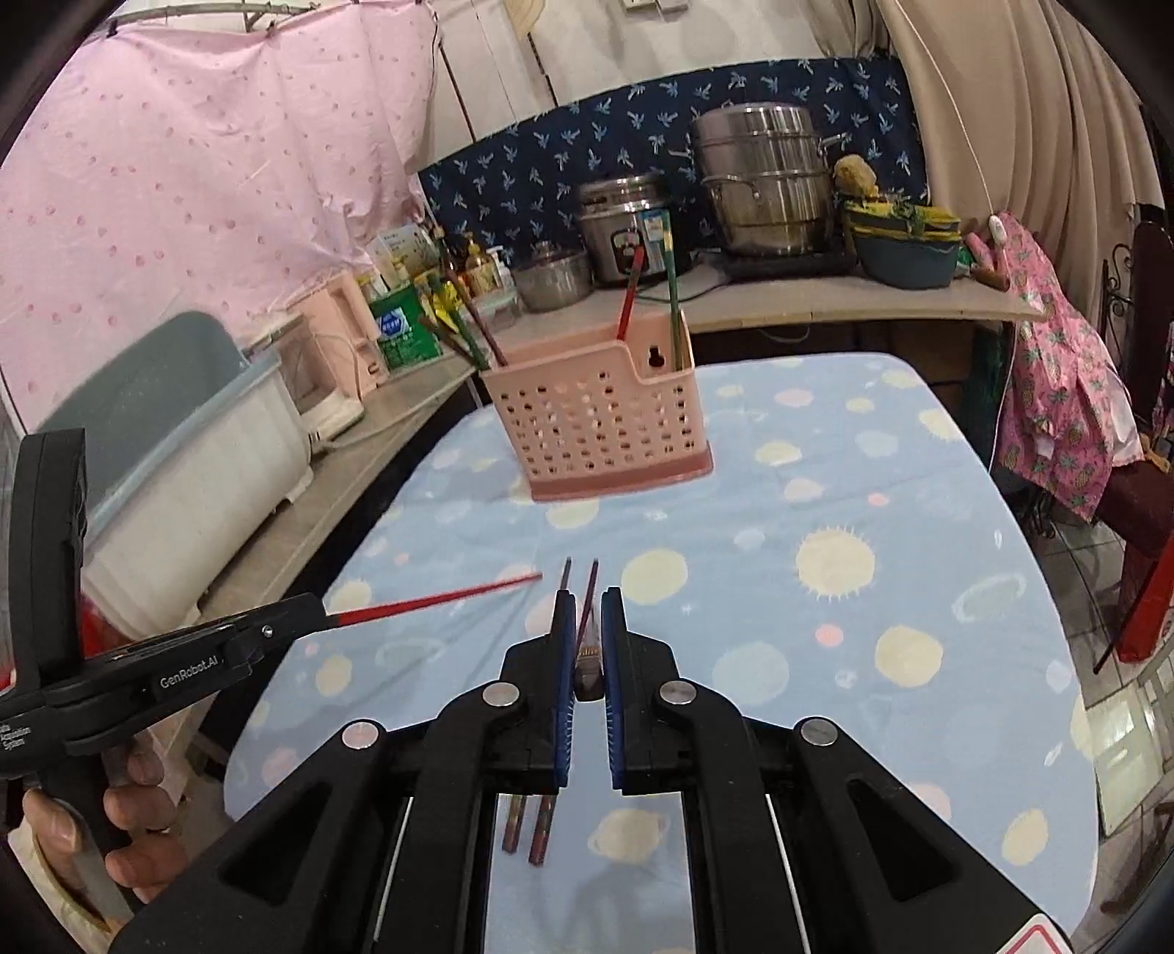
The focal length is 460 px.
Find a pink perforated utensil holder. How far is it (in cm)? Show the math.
Location: (596, 415)
Endpoints: (506, 431), (697, 390)
Span in the image = √((697 − 506)² + (431 − 390)²) = 195 px
Actual span ≈ 17.9 cm
Depth = focal length × actual span / span in the image = 460 × 17.9 / 195 = 42.2 cm
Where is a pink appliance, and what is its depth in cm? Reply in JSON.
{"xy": [340, 323], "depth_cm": 71.7}
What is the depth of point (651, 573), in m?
0.346
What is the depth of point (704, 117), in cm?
63.7
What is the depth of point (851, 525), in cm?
31.4
